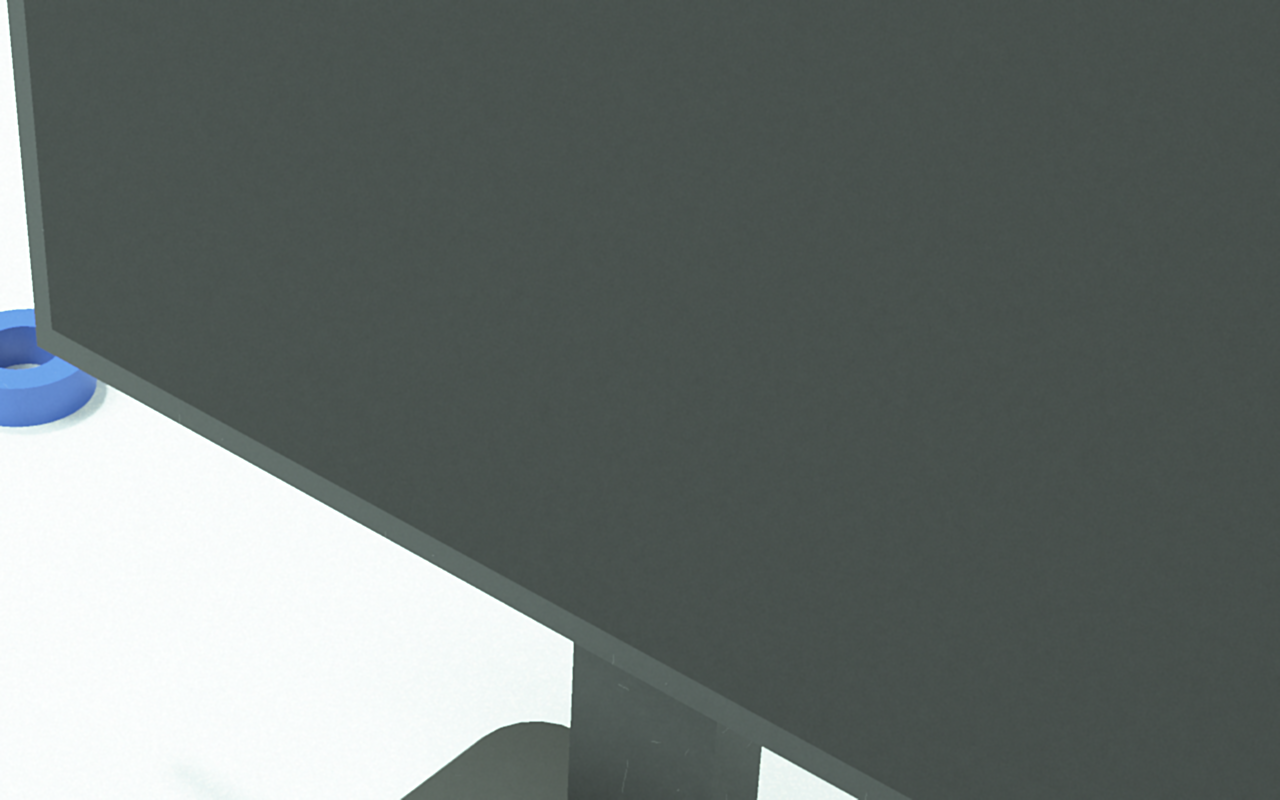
Tell me which of the surface at (220, 421) and the surface at (1262, 679) is more distant from the lens.
surface at (220, 421)
Tell me the distance from the camera to the surface at (686, 732). (in m) Round it. Digits only.
0.88
Check whether the surface at (626, 765) lies at a greater depth than the surface at (560, 719). Reply YES or NO.
NO.
How far away from the viewer does the surface at (266, 27) sit (m)? Round it. Digits only.
0.85
what is distance of the surface at (540, 770) to the camera
(in m) Round it. Digits only.
1.03
How far apart, point to point, are the surface at (1262, 679) and the surface at (686, 732) (m)? Round it. Digits only.
0.22
I'm wondering how far the surface at (220, 421) is from the surface at (266, 27). (in m) Round it. Digits only.
0.15
